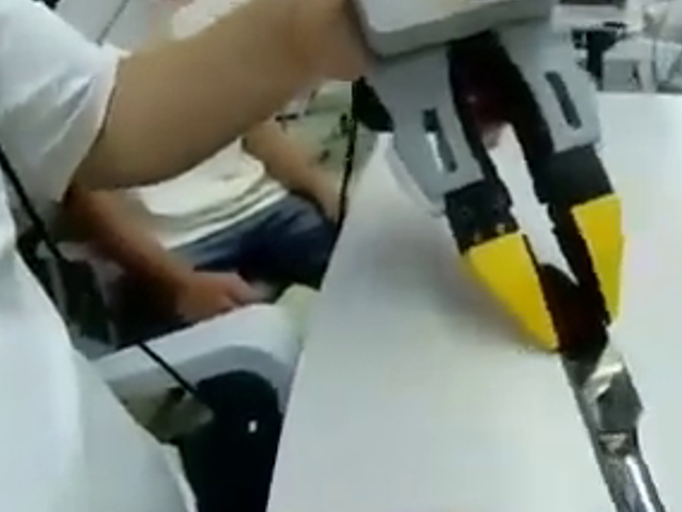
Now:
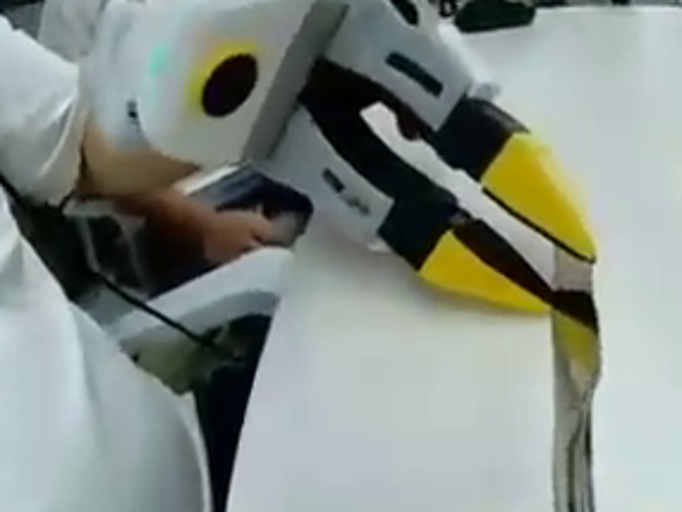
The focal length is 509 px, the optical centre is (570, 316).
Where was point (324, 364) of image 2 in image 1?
[367, 396]
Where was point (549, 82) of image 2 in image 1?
hidden
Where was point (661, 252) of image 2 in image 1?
out of view
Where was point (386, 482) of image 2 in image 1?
[452, 505]
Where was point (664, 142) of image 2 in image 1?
[664, 212]
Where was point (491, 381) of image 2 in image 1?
[547, 412]
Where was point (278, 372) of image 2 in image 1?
[316, 402]
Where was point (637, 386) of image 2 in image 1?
out of view
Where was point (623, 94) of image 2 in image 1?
[618, 171]
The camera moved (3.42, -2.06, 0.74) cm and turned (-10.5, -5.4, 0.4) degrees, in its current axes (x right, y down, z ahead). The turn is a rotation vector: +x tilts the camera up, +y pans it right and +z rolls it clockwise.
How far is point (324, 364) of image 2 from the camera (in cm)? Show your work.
Same point in image 1: (367, 396)
Lens distortion: too large to triangulate
Depth ≈ 16.9 cm
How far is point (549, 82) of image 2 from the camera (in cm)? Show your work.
Same point in image 1: hidden, so can't triangulate
Depth ≈ 38.1 cm
